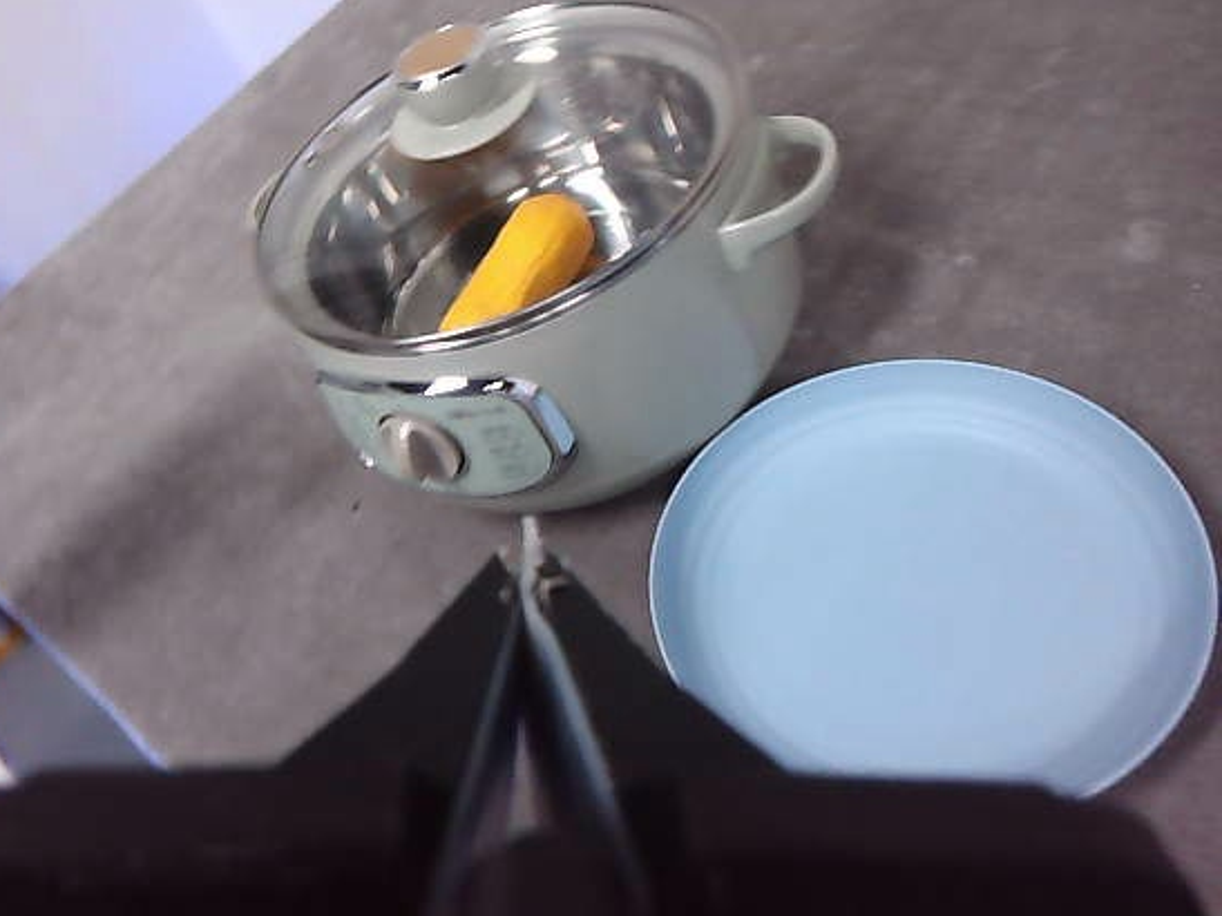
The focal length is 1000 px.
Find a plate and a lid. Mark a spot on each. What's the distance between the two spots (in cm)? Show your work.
Plate: at (932, 573), depth: about 39.9 cm
Lid: at (608, 106), depth: about 52.5 cm
Difference in the image plane: about 24.9 cm
Depth difference = 52.5 - 39.9 = 12.6 cm
Straight-line distance = sqrt(difference in the image plane^2 + depth difference^2) = sqrt(24.9^2 + 12.6^2) = 27.9 cm
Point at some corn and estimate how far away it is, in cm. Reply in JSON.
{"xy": [539, 251], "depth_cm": 49.3}
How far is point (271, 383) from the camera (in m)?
0.641
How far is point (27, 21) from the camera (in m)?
1.373
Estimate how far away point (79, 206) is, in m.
1.501
